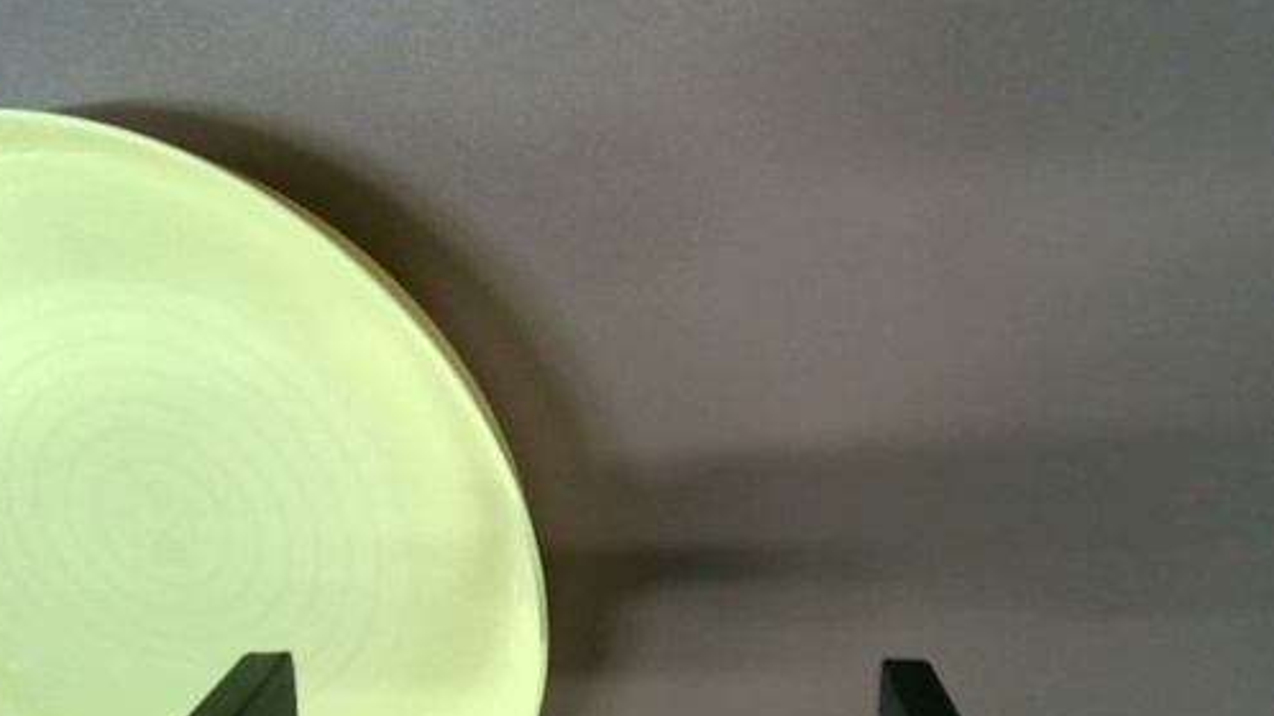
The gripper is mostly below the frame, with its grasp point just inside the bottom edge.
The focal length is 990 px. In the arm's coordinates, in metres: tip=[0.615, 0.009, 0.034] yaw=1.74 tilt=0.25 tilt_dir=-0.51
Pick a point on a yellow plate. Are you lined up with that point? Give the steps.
Yellow plate: pixel (159, 441)
Where the gripper would land: (636, 566)
Offset right in the image ≈ -0.098 m
Offset up in the image ≈ 0.024 m
Image right, in the arm's axes = (cos(yaw), sin(yaw)) = (cos(1.74), sin(1.74)) = (-0.168, 0.986)
Image up, in the arm's axes = (-sin(yaw), cos(yaw)) = (-0.986, -0.168)
Move = offset right · image right + offset up · image up = -0.098 · (-0.168, 0.986) + 0.024 · (-0.986, -0.168) = (-0.007, -0.101) m
Target = tip + move = (0.615, 0.009) + (-0.007, -0.101) = (0.608, -0.092) m
Length of the move = √((-0.007)² + (-0.101)²) = 0.101 m
Lined up (within 0.02 m)? 0.101 ≥ 0.02, so no
